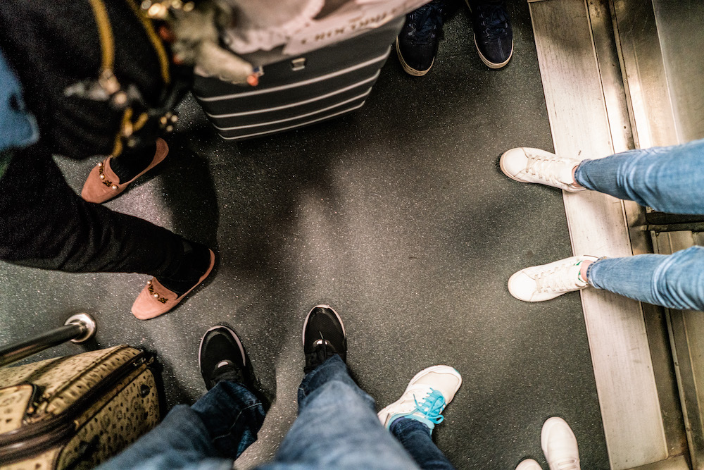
| the spot at [512, 206] to the black leather sneaker at [323, 337] dist | 68.3 centimeters |
| lens-to-black leather sneaker at [323, 337] distance | 115.6 centimeters |
| the spot at [2, 131] z distance from camera | 57.3 centimeters |
| distance the spot at [460, 59] to the spot at [2, 131] | 113.2 centimeters |
